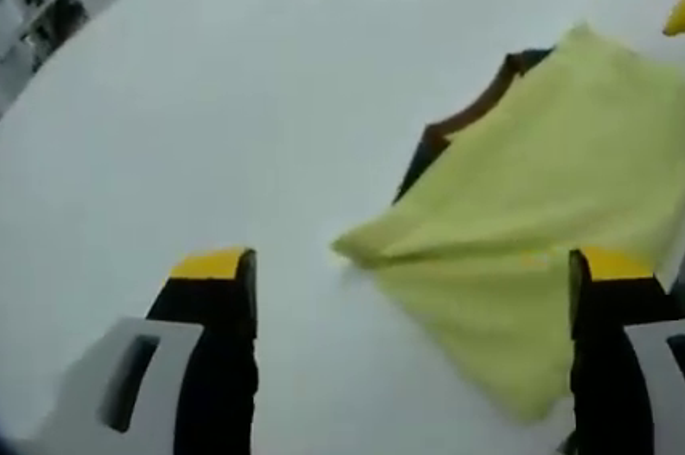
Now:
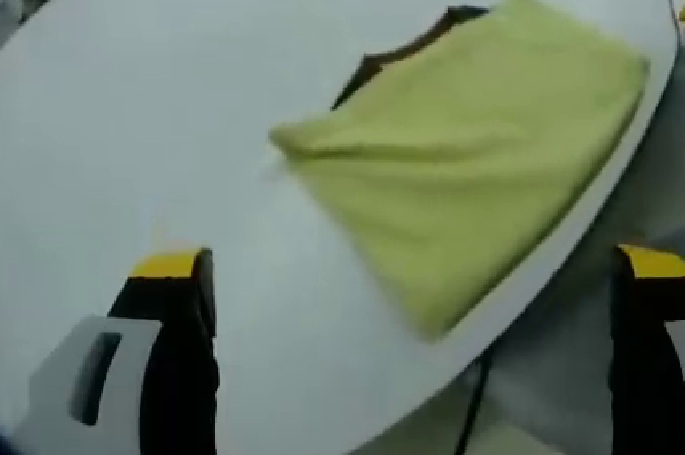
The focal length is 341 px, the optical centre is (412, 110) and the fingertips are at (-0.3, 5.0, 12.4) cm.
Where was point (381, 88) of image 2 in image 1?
[452, 168]
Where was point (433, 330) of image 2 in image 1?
[528, 416]
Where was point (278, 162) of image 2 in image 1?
[347, 268]
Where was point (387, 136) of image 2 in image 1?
[470, 231]
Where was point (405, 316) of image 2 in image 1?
[501, 409]
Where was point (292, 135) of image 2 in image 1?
[364, 241]
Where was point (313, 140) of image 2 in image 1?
[388, 244]
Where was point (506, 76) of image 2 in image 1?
[582, 136]
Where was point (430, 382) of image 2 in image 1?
out of view
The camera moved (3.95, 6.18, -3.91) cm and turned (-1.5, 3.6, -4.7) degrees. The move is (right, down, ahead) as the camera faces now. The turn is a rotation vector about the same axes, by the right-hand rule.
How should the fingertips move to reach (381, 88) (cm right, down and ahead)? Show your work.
In image 1: (452, 168)
Lens distortion: small
Without the rotation = (452, 168) rotated by (1.5, -3.6, 4.7) degrees = (426, 161)
Shift in y = 161 - 88 = 73 px
Pixels from centre = 161 - 110 = 51 px
Depth = (focal length × move down - pixels from centre × move ahead) / shift = (341 × 6.18 - 51 × (-3.91)) / 73 = (2107.38 - (-199.41)) / 73 = 2306.79 / 73 = 31.6 cm
Right of the camera = (x - centre x) × depth / focal length = (381 - 412) × 31.6 / 341 = -2.9 cm
Down from the camera = (y - centre y) × depth / focal length = (88 - 110) × 31.6 / 341 = -2.0 cm
From the fingertips = (right, down, depth) - fingertips = (-2.9, -2.0, 31.6) - (-0.3, 5.0, 12.4) = (-2.6, -7.0, 19.2) cm
Between the fingers? no
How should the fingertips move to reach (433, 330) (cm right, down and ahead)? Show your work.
In image 1: (528, 416)
Lens distortion: too large to triangulate
Depth by eye ≈ 19.2 cm
Right of the camera ≈ 1.4 cm
Down from the camera ≈ 14.6 cm
From the fingertips = (right, down, depth) - fingertips = (1.4, 14.6, 19.2) - (-0.3, 5.0, 12.4) = (1.7, 9.6, 6.8) cm
Between the fingers? no
